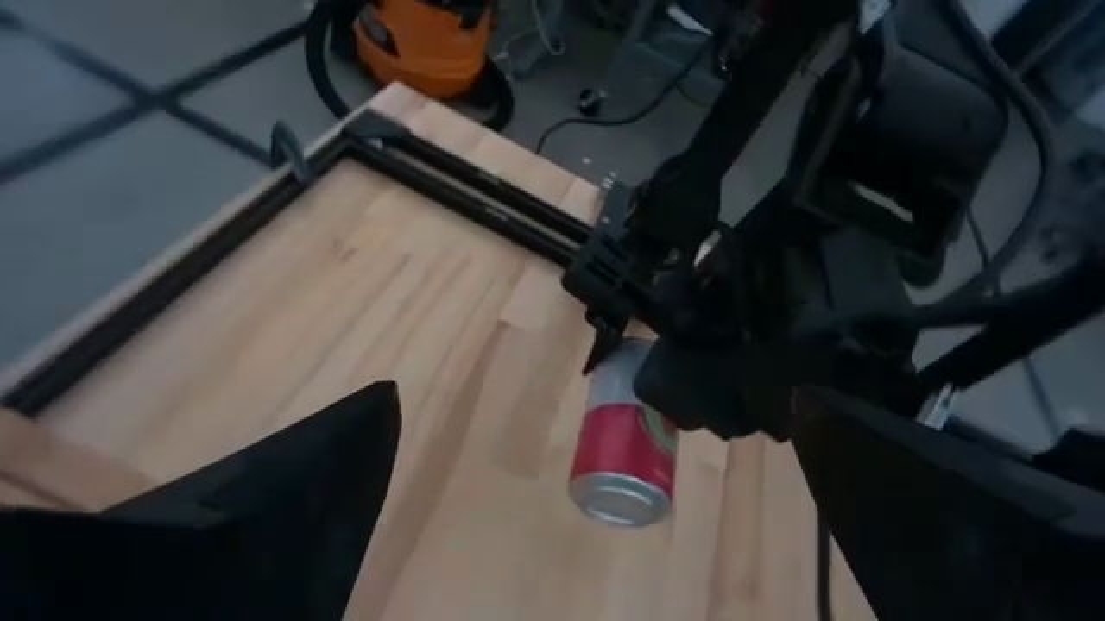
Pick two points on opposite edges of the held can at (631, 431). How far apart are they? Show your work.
Real size ≈ 6.3 cm
Opposite edges: (581, 421), (678, 441)
Size in the image = √((678 − 581)² + (441 − 421)²) = 99 px
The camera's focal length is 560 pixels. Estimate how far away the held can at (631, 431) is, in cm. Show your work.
Depth = focal length × real size / size in the image = 560 × 6.3 / 99 = 35.6 cm
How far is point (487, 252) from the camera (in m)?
0.635
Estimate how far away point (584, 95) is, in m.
2.563
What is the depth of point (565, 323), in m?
0.613
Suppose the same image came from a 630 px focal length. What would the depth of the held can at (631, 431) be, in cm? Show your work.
Depth = focal length × real size / size in the image = 630 × 6.3 / 99 = 40.1 cm
